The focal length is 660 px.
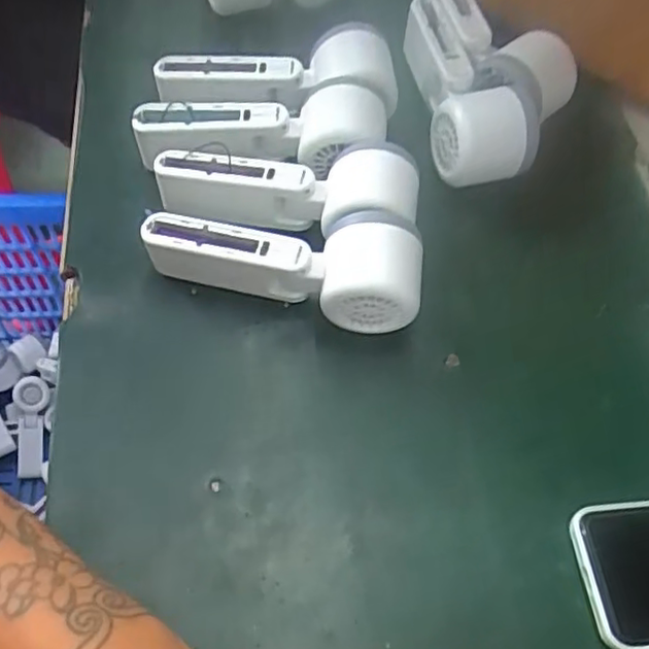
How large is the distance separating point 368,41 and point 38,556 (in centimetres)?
37.6

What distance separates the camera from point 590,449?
1.279 feet

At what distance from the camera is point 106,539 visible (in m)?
0.333

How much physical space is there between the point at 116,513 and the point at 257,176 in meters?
0.217

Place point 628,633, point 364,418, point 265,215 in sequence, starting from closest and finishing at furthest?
point 628,633, point 364,418, point 265,215

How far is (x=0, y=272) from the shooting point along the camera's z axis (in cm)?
97.7

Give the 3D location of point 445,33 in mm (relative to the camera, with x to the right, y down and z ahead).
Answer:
(88, -214, 521)

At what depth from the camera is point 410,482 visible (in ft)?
1.235

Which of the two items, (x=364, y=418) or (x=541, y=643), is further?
(x=364, y=418)

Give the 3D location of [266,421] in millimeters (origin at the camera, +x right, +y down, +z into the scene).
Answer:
(-34, 57, 380)

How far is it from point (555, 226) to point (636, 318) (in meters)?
0.081

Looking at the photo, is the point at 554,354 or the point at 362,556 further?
the point at 554,354

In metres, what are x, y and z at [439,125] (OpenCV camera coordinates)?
(0.076, -0.132, 0.467)

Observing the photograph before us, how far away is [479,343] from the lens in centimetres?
41.8

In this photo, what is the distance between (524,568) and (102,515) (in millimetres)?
228

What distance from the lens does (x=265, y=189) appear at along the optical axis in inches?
16.43

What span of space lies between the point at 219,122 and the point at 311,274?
13.4cm

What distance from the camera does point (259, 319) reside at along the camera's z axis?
1.356 ft

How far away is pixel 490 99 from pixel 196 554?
1.117ft

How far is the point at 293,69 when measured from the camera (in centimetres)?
46.7

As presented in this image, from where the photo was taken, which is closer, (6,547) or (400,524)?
(6,547)

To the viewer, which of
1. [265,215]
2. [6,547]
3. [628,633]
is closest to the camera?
[6,547]

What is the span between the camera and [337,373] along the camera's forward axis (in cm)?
40.3
